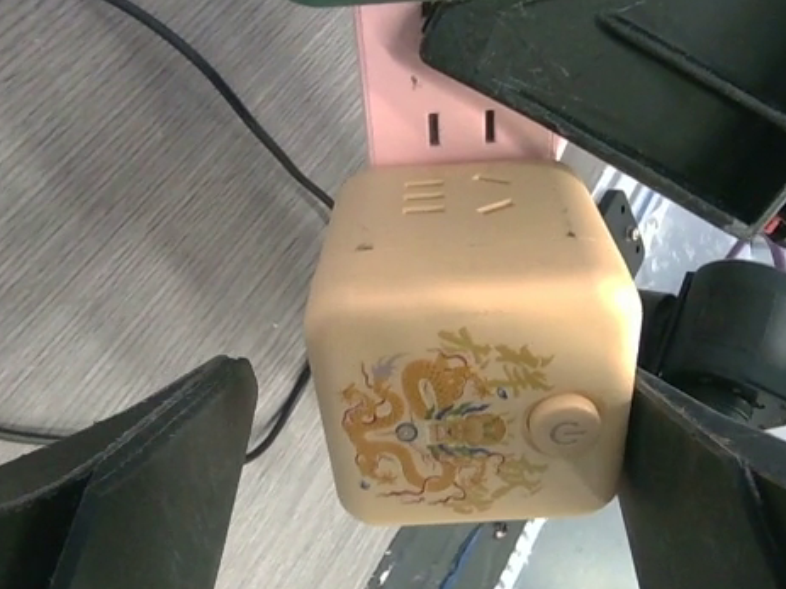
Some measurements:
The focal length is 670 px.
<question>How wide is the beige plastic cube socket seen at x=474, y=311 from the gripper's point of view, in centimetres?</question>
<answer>Roughly 5.5 cm</answer>
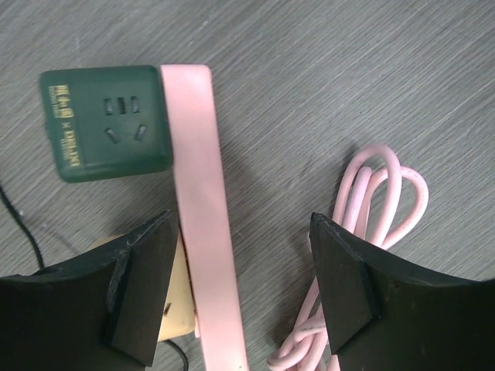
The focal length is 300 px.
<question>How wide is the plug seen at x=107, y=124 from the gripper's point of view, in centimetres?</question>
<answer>Roughly 5.7 cm</answer>
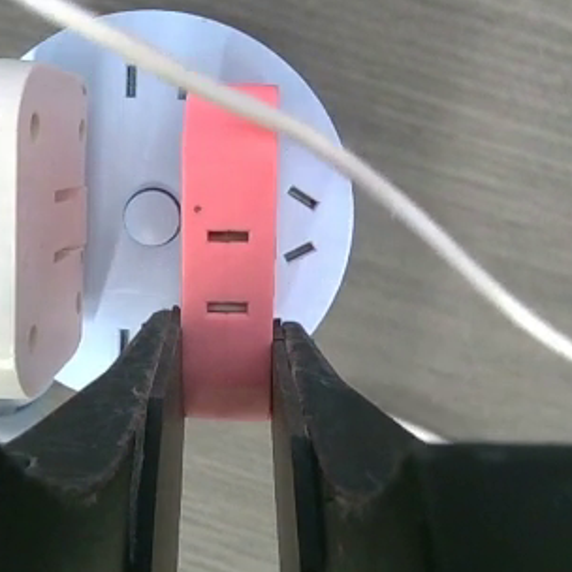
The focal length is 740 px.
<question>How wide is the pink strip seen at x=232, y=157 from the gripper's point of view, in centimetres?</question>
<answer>Roughly 1.6 cm</answer>
